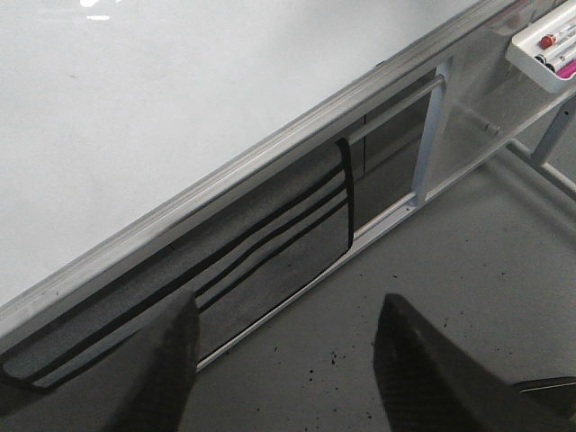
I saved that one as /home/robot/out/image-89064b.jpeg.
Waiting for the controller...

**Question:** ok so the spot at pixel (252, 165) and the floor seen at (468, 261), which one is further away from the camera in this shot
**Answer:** floor seen at (468, 261)

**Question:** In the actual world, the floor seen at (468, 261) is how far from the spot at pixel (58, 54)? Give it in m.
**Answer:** 1.044

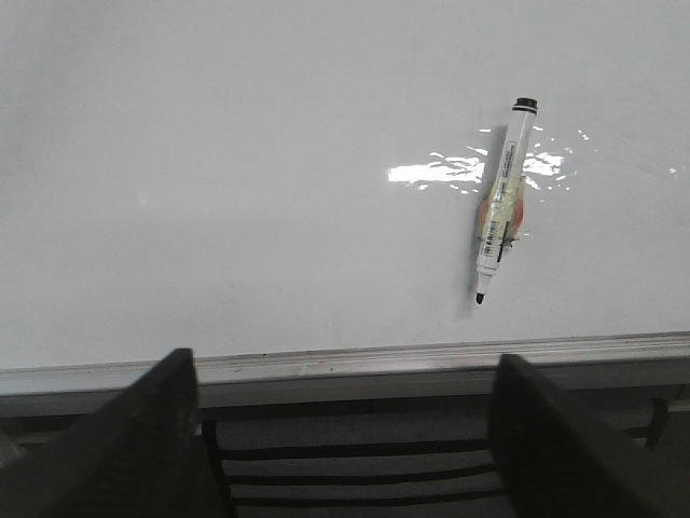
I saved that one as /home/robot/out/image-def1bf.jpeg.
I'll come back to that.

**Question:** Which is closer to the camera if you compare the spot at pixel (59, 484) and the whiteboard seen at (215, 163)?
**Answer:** spot at pixel (59, 484)

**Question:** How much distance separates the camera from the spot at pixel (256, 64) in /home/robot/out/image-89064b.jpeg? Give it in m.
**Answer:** 0.319

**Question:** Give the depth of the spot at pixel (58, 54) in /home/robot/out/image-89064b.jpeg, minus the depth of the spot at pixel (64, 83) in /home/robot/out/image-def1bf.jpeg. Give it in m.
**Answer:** -0.108

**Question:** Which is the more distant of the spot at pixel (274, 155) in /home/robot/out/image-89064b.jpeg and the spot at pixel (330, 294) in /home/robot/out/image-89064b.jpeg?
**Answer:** spot at pixel (330, 294) in /home/robot/out/image-89064b.jpeg

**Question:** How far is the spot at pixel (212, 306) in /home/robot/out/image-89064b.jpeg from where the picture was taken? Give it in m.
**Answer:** 0.529

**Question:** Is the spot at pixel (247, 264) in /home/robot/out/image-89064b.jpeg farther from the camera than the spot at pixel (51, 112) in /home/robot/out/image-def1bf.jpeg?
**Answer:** yes

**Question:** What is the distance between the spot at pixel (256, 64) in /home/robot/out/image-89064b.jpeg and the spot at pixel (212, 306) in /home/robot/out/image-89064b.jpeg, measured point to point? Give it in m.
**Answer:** 0.315

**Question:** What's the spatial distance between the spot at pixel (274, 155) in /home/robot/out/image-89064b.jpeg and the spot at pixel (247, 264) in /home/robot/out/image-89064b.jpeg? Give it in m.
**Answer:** 0.200

